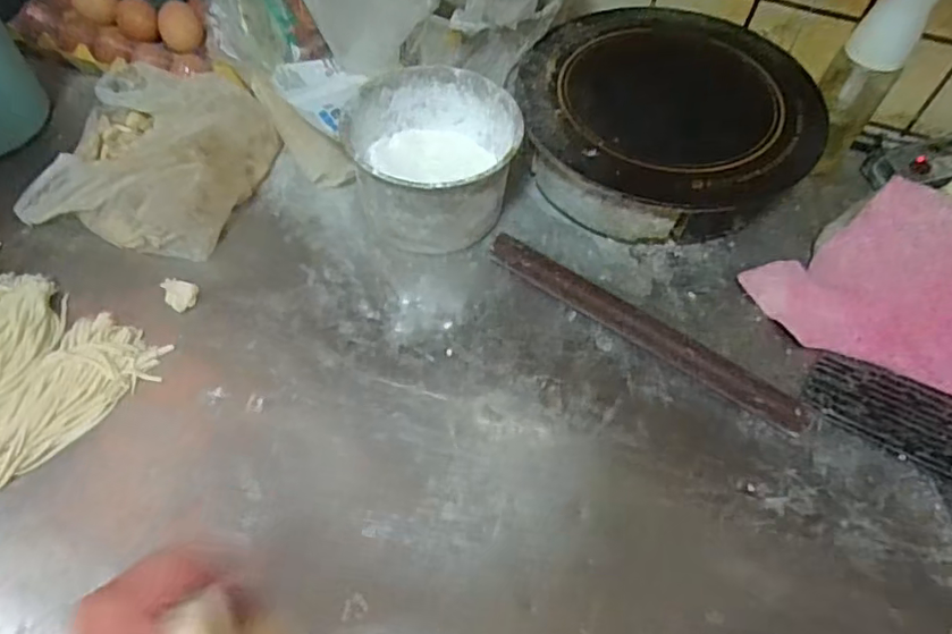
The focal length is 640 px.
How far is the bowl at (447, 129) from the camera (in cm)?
59.3
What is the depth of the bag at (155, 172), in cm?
62.2
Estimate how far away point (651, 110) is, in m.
0.580
